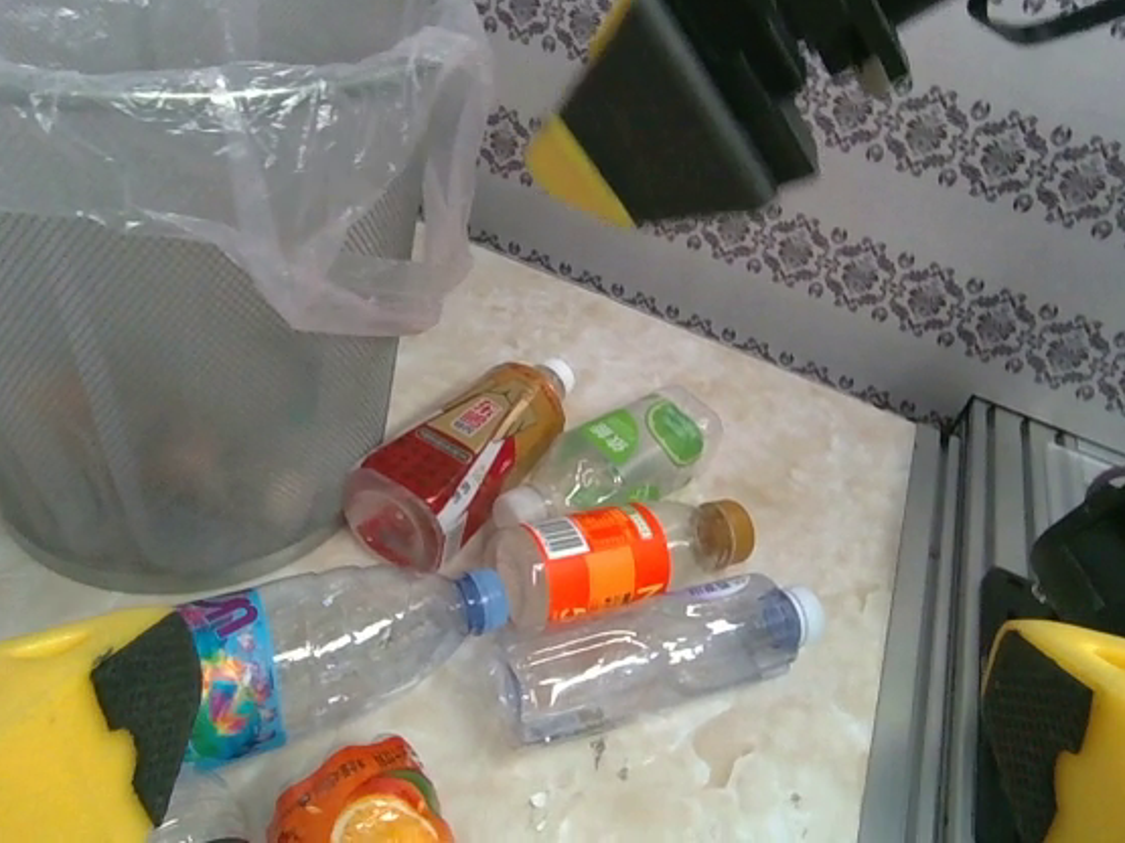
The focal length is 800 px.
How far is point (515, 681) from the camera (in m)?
0.37
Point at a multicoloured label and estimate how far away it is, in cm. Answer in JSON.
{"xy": [240, 716], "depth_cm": 31.8}
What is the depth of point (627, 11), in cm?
16.9
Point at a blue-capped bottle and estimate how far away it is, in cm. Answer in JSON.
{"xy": [578, 679], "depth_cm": 37.7}
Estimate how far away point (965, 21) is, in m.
0.57
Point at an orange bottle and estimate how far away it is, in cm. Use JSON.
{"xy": [420, 493], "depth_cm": 41.5}
